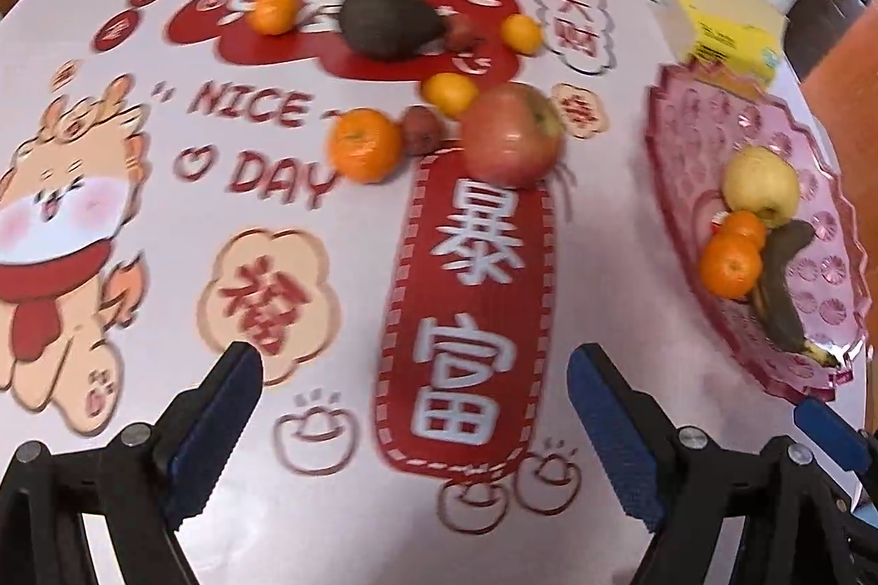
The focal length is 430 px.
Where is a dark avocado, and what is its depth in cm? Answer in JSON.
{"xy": [389, 25], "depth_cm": 27.4}
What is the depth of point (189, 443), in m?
0.071
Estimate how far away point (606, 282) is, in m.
0.253
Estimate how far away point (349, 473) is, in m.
0.197
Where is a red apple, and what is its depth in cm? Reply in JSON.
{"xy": [510, 143], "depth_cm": 23.1}
